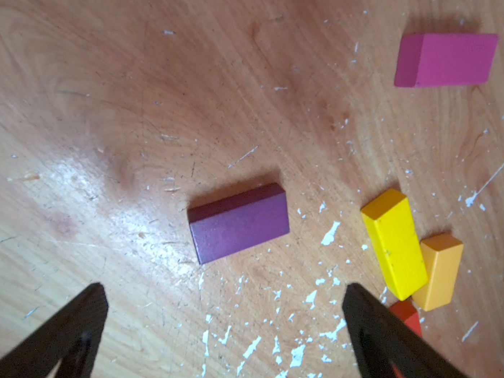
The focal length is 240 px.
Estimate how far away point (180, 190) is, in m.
0.141
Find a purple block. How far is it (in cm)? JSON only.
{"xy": [240, 223], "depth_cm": 14.0}
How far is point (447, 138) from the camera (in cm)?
18.3
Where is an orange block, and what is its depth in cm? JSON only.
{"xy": [439, 273], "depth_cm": 20.2}
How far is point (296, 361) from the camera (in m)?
0.209
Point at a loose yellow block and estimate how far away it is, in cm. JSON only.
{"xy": [394, 243], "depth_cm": 17.8}
